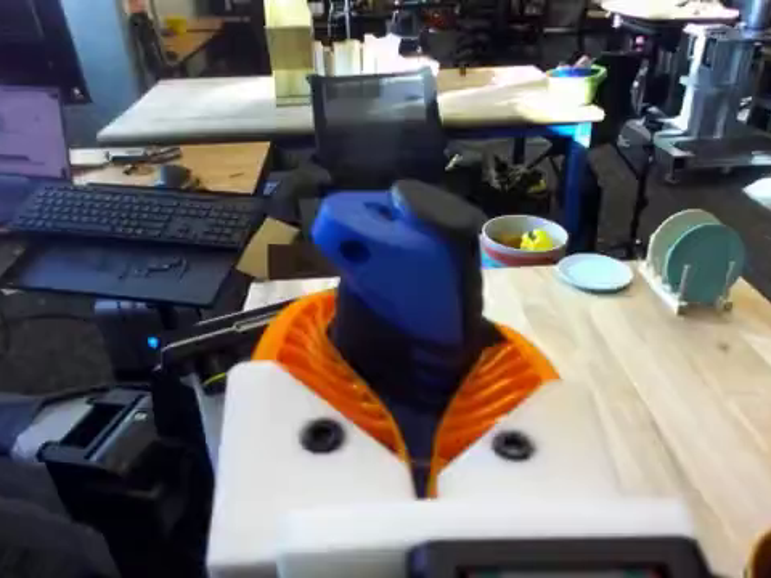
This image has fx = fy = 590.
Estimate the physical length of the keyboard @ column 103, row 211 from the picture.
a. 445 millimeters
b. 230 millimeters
a
